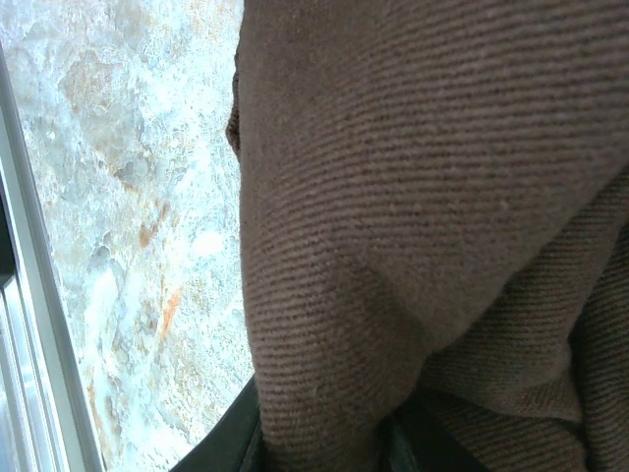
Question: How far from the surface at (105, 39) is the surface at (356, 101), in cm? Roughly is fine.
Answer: 22

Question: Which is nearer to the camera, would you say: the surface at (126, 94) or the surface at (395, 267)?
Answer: surface at (395, 267)

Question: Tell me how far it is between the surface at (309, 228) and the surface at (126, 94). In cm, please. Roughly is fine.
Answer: 19

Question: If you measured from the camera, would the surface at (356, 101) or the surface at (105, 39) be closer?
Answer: surface at (356, 101)

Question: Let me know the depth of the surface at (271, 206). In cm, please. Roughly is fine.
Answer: 7

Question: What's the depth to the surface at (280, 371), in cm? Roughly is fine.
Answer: 7

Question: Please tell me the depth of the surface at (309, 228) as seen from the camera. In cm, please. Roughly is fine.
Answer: 6

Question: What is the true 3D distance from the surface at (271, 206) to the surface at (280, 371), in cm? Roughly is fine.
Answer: 3

